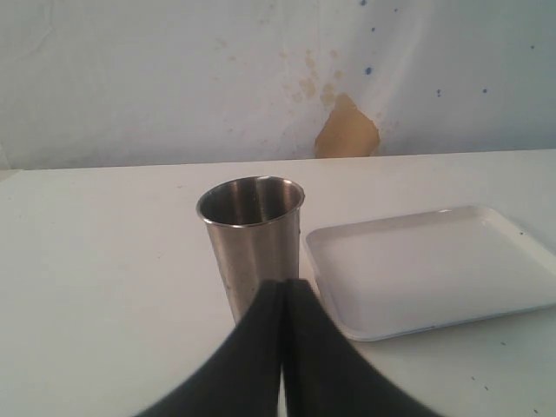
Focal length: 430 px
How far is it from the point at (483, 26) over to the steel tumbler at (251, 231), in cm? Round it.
~53 centimetres.

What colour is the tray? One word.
White

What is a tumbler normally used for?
A tumbler is normally used for holding drinks.

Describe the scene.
A shiny metal cup stands on a pale surface, with a shallow white tray to its right. Behind them is a light wall with a tan patch and a few small spots. A dark gripper shape rises from the bottom edge of the view.

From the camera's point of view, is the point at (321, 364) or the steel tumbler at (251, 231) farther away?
The steel tumbler at (251, 231).

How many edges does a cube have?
A cube has twelve edges.

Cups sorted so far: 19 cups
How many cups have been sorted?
19 cups

